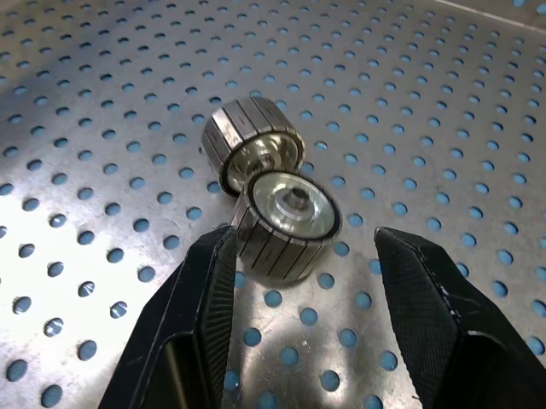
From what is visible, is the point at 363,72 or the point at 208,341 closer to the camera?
the point at 208,341

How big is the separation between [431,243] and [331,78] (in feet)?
0.431

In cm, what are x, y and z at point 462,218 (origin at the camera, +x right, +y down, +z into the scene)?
(8.3, 0.5, 14.5)

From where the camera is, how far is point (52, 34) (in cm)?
19.1

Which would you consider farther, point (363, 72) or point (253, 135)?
point (363, 72)

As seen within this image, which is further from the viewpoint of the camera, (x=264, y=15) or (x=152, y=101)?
(x=264, y=15)

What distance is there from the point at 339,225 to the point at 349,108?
84 mm

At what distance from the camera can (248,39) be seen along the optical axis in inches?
7.88

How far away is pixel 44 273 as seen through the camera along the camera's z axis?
119mm

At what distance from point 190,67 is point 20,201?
106 mm

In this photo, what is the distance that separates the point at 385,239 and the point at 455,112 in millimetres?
116

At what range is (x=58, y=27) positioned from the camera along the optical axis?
0.638 ft

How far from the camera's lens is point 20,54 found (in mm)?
180

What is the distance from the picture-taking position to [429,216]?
0.144 m

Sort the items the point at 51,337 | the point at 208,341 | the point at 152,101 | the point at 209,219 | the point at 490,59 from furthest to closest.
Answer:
the point at 490,59 → the point at 152,101 → the point at 209,219 → the point at 51,337 → the point at 208,341

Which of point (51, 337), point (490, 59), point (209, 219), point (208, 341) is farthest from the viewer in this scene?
point (490, 59)

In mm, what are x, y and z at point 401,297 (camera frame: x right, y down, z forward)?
(35, 24, 90)

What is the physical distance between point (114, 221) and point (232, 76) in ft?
0.328

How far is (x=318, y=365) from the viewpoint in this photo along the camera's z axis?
0.110 m

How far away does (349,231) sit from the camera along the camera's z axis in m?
0.137

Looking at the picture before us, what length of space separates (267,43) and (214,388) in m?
0.190

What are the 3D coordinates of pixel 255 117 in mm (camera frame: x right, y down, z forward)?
(-5, -33, 124)

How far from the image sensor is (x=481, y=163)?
0.538 feet
